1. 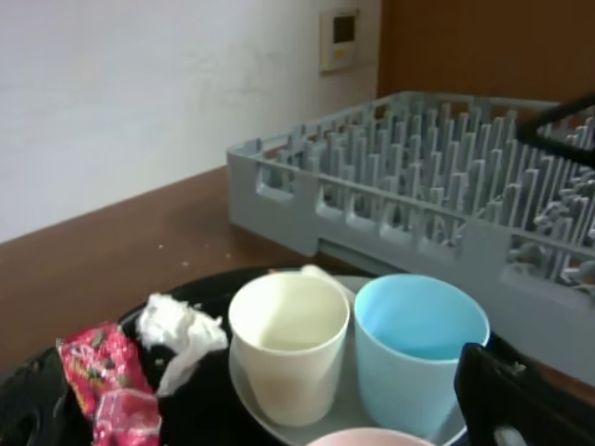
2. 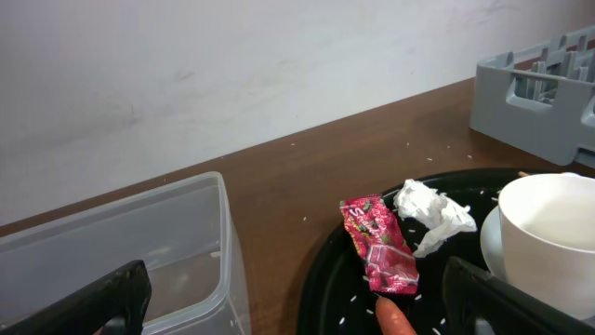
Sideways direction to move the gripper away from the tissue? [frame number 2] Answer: left
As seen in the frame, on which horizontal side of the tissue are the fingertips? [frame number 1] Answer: right
